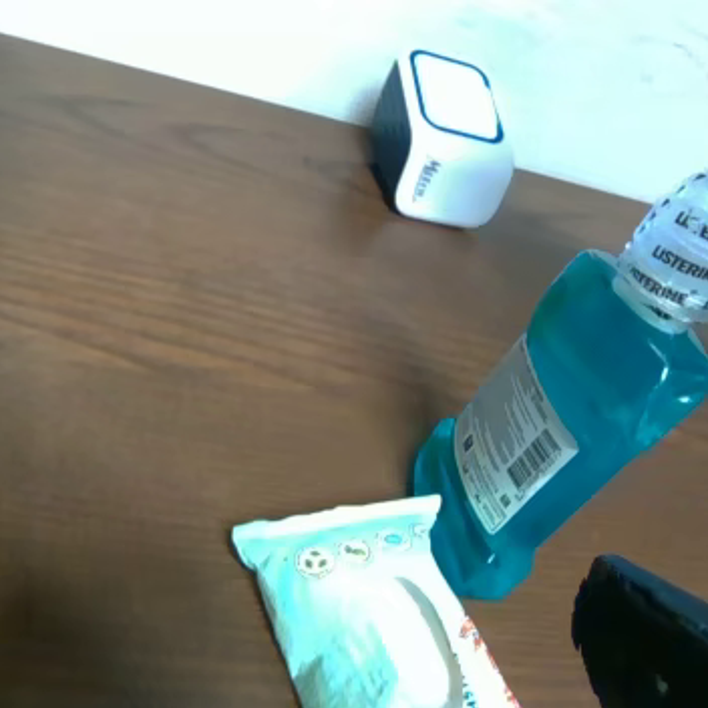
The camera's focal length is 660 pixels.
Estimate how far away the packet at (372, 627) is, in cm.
22.4
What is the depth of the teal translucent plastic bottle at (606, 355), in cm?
21.4
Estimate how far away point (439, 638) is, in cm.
20.9
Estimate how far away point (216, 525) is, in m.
0.26
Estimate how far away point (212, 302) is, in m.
0.35
